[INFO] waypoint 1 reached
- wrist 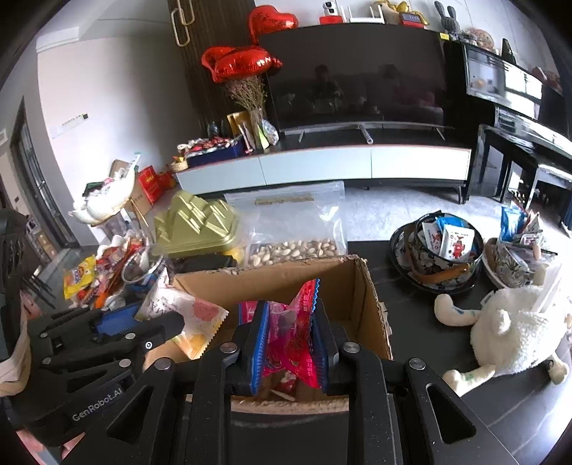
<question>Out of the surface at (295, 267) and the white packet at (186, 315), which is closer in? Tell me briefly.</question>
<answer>the white packet at (186, 315)</answer>
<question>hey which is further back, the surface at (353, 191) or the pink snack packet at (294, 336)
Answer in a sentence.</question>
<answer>It's the surface at (353, 191).</answer>
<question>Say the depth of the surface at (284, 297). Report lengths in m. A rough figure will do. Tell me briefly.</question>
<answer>0.28 m from the camera.</answer>
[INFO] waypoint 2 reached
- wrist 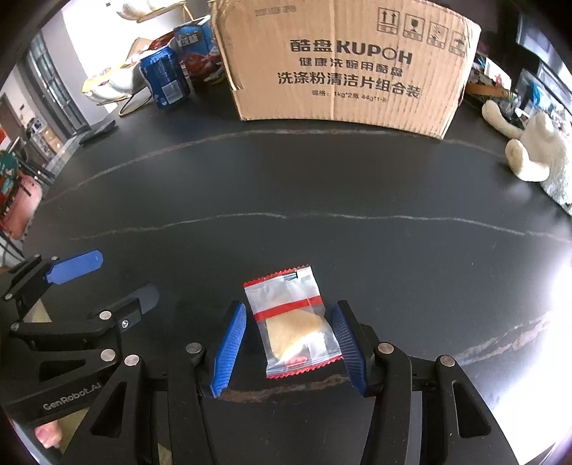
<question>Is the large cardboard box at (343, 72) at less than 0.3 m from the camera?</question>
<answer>Yes.</answer>
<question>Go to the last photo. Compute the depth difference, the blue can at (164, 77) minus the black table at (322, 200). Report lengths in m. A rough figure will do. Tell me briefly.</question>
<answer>About 0.06 m further away.</answer>
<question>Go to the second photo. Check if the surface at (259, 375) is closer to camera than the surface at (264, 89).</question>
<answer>Yes.</answer>
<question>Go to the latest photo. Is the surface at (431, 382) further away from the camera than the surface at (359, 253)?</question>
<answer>No.</answer>
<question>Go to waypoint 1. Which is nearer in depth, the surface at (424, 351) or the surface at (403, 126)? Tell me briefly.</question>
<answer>Closer: the surface at (424, 351)</answer>
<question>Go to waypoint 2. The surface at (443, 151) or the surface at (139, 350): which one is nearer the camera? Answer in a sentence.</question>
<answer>The closer one is the surface at (139, 350).</answer>
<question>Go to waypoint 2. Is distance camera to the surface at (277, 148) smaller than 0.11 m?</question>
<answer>No.</answer>
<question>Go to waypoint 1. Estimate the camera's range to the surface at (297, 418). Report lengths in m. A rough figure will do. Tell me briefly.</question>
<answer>Looks like 0.23 m.</answer>
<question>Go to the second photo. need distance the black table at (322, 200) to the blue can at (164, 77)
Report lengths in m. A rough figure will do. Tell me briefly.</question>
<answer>Somewhere around 0.32 m.</answer>
